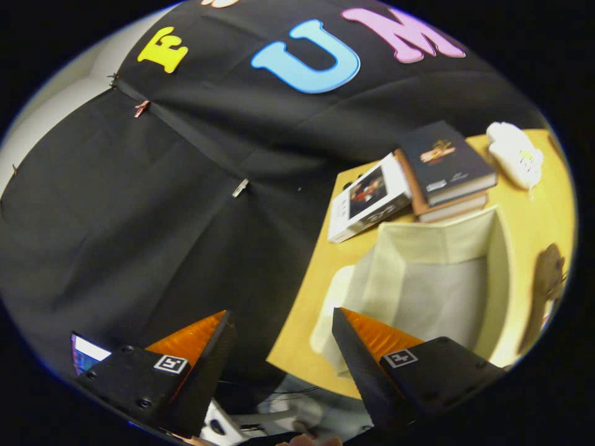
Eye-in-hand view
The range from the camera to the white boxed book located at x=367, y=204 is 52 centimeters.
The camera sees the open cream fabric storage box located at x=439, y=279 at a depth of 31 centimeters.
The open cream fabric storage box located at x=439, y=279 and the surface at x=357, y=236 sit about 31 centimeters from each other.
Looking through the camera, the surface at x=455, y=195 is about 31 centimeters away.
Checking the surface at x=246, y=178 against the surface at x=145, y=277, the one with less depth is the surface at x=145, y=277.
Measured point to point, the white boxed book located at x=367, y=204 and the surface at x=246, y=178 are 65 centimeters apart.
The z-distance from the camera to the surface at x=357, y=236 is 59 centimeters.
